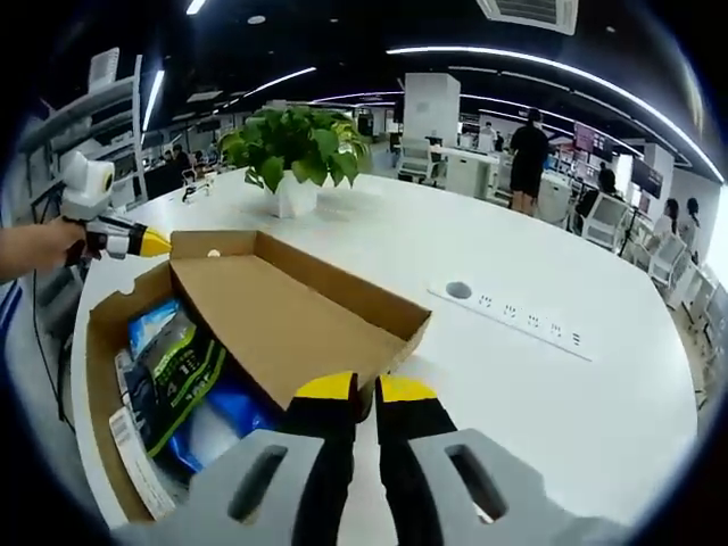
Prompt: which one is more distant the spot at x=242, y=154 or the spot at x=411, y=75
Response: the spot at x=411, y=75

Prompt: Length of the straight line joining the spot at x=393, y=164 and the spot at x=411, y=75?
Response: 247.9 cm

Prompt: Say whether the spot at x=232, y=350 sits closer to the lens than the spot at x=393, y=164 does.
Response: yes

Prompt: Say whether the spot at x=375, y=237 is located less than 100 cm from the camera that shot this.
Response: yes

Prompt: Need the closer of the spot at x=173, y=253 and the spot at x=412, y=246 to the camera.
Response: the spot at x=173, y=253

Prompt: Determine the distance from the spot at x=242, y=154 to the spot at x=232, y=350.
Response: 48.9 cm

